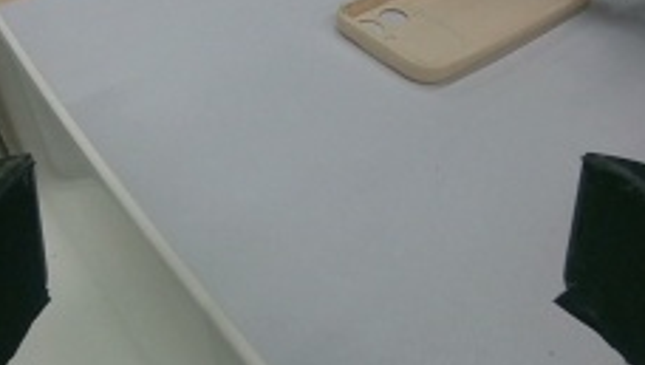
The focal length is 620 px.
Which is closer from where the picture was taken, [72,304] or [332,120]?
[72,304]

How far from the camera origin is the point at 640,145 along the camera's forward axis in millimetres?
319

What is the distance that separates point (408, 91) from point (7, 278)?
279 millimetres

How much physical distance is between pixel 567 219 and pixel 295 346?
135 mm

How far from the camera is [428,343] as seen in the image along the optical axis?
0.758ft

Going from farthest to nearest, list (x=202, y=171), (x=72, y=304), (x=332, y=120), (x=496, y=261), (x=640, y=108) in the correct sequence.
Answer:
(x=640, y=108)
(x=332, y=120)
(x=202, y=171)
(x=496, y=261)
(x=72, y=304)

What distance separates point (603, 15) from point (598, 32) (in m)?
0.023

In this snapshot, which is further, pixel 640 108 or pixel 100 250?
pixel 640 108

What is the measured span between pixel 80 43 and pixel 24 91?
6.44 inches

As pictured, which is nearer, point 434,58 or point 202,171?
point 202,171

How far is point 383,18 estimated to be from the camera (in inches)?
15.07

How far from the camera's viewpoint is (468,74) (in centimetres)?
35.0

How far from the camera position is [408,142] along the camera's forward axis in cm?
30.6

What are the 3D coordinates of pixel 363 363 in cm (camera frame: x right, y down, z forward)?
(1.4, 6.3, 22.3)

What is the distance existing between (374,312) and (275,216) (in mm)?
59

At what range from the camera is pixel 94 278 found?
0.227 m

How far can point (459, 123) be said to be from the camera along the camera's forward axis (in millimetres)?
319

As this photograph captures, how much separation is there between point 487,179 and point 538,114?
6.1 centimetres

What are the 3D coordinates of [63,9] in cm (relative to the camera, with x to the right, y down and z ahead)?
(-16.4, -10.9, 36.8)

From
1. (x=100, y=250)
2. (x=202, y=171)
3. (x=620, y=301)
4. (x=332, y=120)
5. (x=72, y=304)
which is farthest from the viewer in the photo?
(x=332, y=120)

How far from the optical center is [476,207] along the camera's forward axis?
0.280 m

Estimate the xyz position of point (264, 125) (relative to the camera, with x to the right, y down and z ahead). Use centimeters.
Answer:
(-2.9, -2.9, 30.6)

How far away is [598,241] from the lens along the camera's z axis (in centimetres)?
9.4
